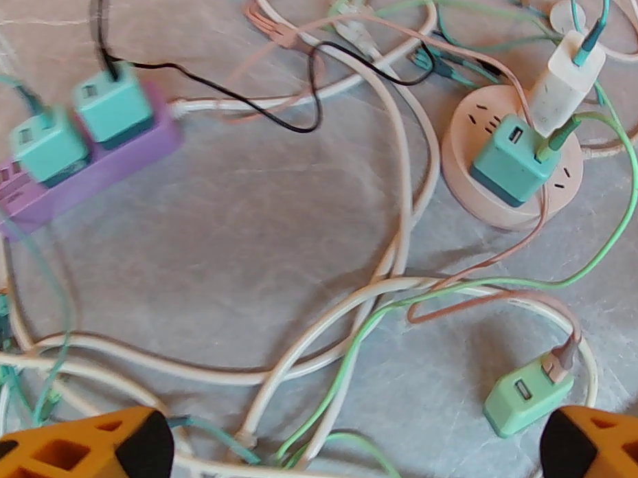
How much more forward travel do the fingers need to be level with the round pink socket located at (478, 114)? 8.9 in
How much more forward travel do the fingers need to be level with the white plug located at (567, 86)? 7.3 in
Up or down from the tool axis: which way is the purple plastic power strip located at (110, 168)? down
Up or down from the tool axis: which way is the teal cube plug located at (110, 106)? up
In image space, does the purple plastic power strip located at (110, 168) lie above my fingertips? yes
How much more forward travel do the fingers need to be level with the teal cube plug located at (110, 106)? 7.2 in
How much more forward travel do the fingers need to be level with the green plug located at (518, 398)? 2.8 in
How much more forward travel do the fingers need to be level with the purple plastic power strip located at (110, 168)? 8.0 in
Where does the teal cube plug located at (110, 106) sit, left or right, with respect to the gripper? left
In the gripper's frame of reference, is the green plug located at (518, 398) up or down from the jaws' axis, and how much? down by 3.8 in
